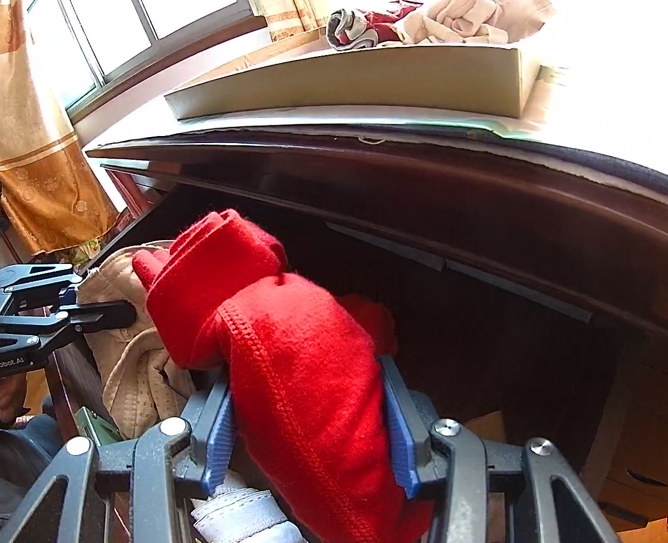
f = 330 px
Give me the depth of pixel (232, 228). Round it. Pixel (232, 228) appears at a camera distance of 12cm.
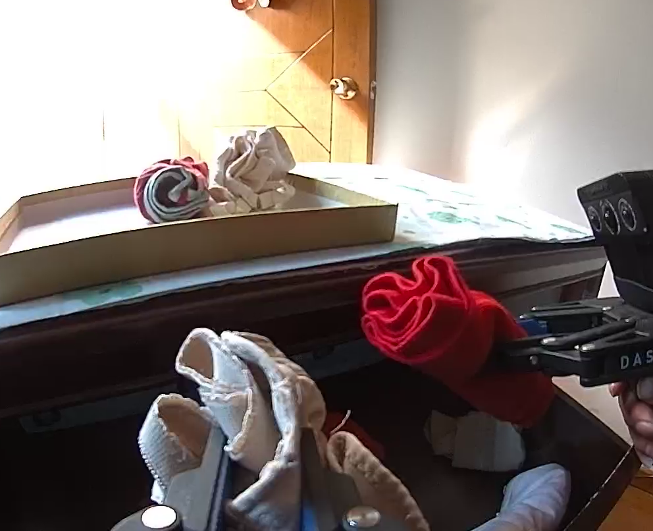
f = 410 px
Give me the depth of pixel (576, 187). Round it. Pixel (576, 187) appears at a camera distance of 89cm.
